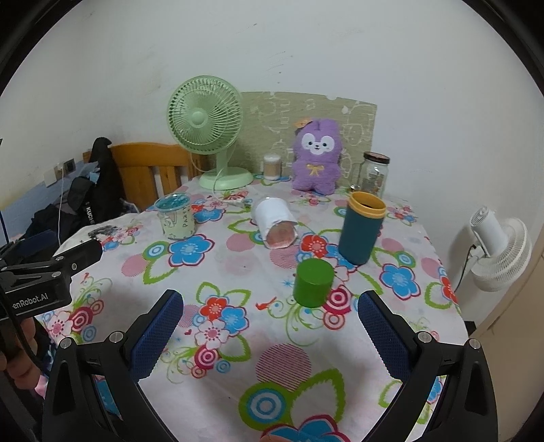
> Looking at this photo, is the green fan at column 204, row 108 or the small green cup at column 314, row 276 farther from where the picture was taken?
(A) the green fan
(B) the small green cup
(A) the green fan
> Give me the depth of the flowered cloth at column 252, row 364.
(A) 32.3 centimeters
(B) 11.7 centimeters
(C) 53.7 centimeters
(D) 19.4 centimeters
(D) 19.4 centimeters
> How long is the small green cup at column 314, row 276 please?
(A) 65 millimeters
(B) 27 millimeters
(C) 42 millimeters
(A) 65 millimeters
